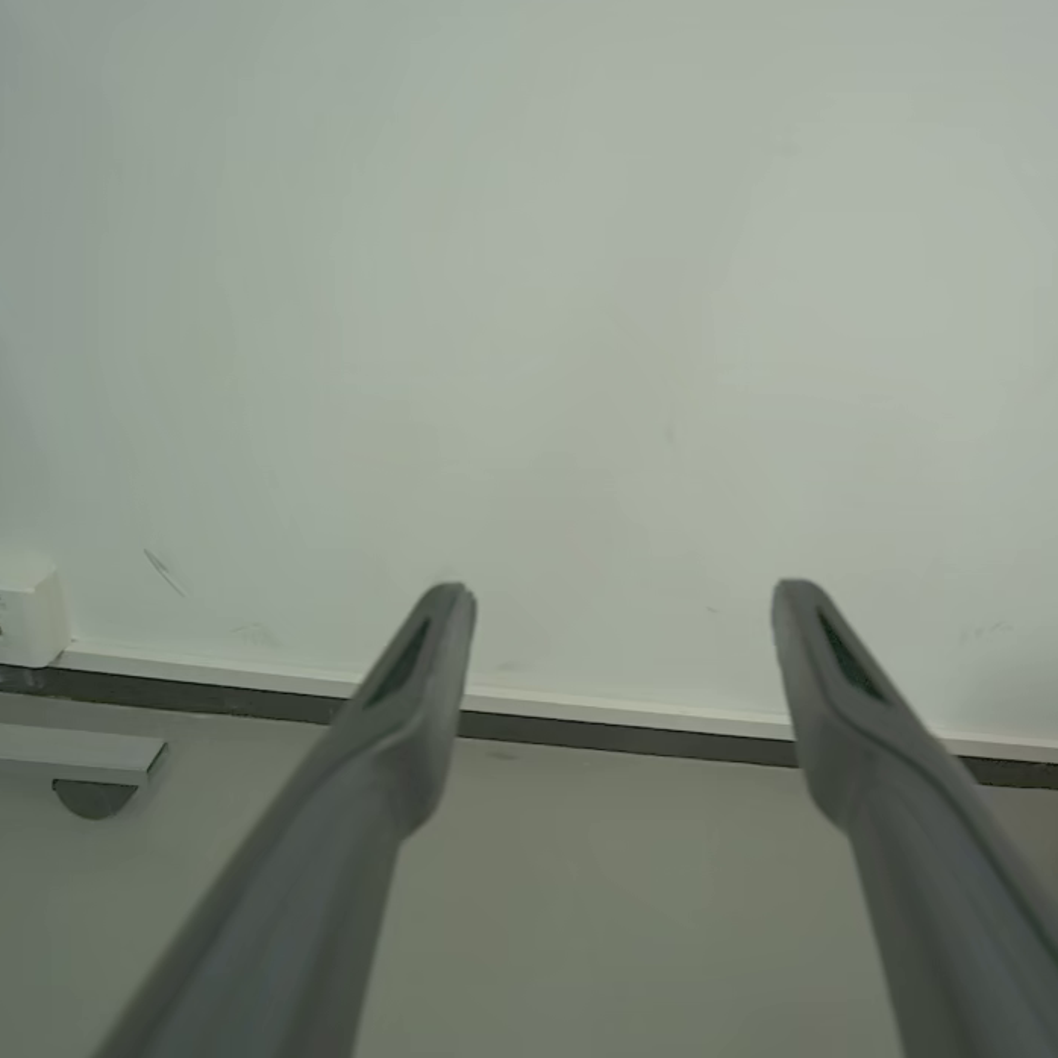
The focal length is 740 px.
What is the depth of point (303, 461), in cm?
67.0
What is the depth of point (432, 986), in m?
0.58
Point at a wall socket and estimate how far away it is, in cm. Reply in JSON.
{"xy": [2, 585], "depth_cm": 67.5}
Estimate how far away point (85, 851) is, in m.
0.63
